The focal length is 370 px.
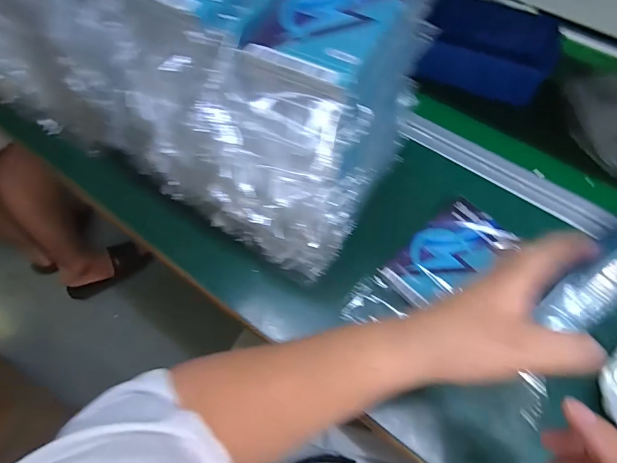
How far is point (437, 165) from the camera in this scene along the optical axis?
0.439m

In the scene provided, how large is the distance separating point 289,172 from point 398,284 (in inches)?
6.56

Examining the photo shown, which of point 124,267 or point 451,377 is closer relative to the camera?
point 451,377

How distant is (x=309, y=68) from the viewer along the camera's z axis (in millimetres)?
232

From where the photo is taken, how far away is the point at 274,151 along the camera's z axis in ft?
0.837

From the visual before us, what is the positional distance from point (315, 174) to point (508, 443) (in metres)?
0.297

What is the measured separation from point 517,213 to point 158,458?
1.342ft

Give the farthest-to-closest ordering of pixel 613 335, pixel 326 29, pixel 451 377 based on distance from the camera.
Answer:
pixel 613 335
pixel 326 29
pixel 451 377

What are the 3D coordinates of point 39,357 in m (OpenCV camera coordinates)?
(-0.872, 0.411, 1.351)

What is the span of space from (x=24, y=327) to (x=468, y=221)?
1.484 metres

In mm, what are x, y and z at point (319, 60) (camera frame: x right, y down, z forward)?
(9, -110, 235)

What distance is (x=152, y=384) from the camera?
0.853 ft

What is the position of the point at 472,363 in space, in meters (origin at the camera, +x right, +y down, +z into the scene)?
(0.095, 0.075, 0.205)

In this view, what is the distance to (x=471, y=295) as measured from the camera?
22.0cm

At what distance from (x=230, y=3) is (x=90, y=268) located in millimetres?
1106

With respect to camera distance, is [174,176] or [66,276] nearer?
[174,176]

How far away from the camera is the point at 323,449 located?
41.7 cm

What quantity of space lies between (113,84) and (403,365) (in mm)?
311

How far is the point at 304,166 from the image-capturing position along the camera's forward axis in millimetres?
262

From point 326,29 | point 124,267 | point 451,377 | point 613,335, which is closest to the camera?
point 451,377

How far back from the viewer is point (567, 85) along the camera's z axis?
0.427 meters

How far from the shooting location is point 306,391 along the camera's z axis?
0.776 ft

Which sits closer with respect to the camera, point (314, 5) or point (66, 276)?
point (314, 5)
